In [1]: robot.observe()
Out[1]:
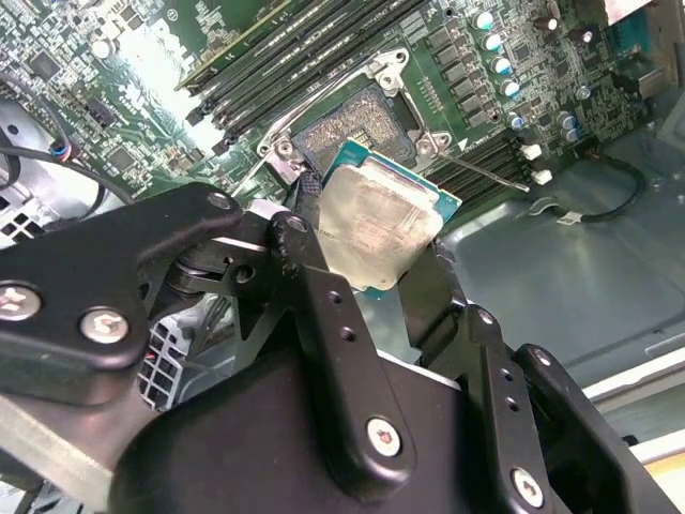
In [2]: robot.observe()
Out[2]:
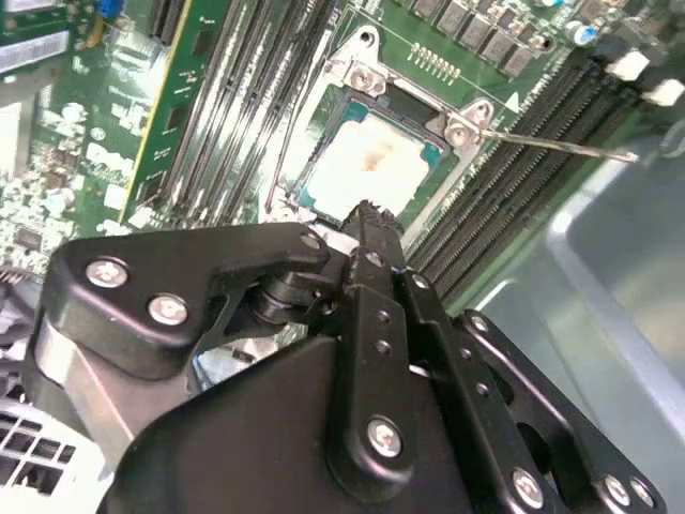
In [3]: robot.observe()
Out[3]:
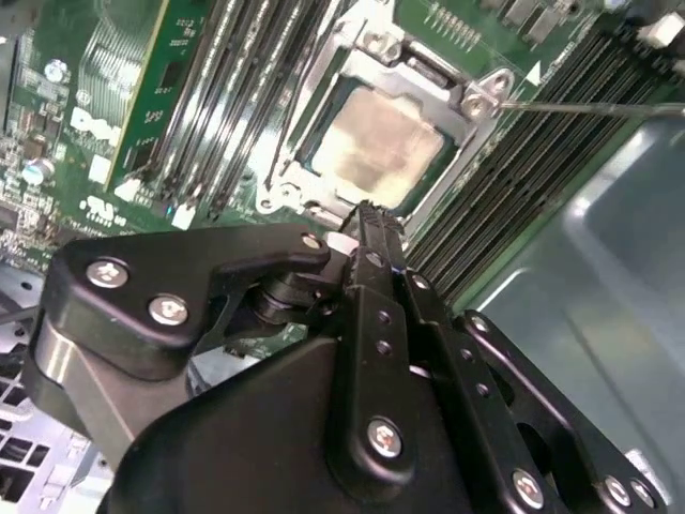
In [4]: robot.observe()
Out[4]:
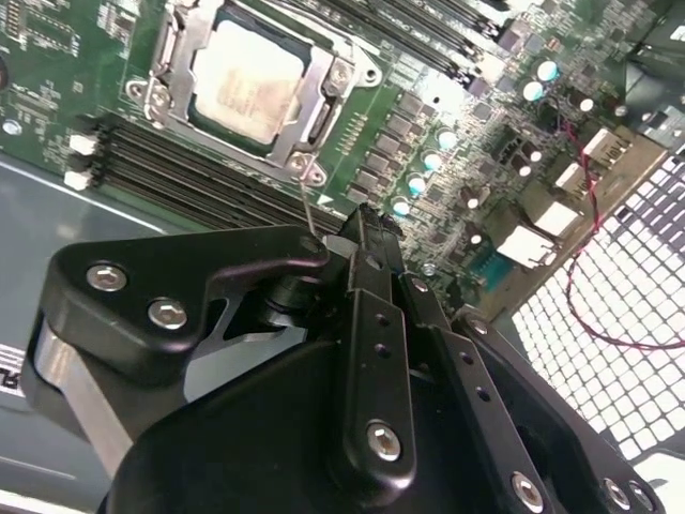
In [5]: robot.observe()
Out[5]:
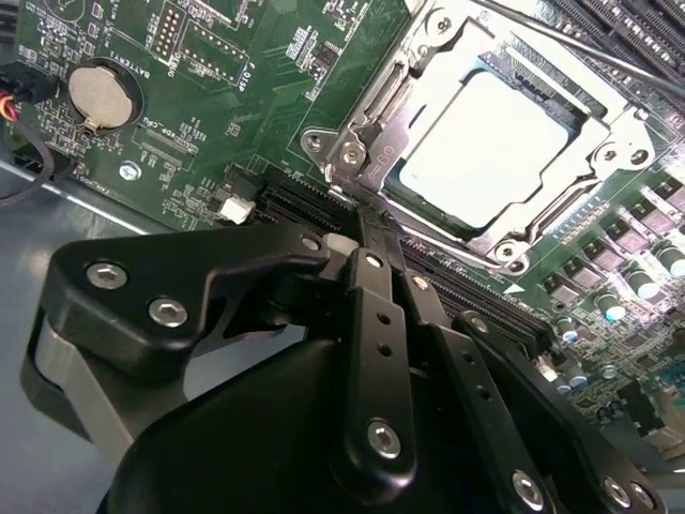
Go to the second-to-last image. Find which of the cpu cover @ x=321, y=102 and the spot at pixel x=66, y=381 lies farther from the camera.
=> cpu cover @ x=321, y=102
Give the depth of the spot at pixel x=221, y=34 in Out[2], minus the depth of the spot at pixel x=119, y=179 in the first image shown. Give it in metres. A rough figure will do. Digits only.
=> -0.10
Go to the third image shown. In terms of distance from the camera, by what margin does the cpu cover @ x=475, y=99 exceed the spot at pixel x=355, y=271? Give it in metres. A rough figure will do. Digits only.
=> 0.05
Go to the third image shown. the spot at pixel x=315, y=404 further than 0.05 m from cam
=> yes
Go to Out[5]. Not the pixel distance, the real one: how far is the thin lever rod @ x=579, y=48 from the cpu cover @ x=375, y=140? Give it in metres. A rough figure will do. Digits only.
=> 0.06
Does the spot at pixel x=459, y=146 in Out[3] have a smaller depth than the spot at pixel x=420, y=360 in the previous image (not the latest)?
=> no
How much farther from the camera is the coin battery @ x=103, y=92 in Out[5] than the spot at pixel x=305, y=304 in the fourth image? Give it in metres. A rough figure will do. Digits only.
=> 0.02
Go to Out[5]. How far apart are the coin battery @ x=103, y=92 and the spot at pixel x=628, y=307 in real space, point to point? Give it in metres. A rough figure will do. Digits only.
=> 0.22
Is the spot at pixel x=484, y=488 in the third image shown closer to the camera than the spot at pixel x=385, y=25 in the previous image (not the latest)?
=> yes
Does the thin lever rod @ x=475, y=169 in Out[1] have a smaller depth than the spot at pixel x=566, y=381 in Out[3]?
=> no
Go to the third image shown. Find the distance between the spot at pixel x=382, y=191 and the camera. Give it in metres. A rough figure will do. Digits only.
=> 0.18
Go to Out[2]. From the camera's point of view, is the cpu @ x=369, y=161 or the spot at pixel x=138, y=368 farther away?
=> cpu @ x=369, y=161
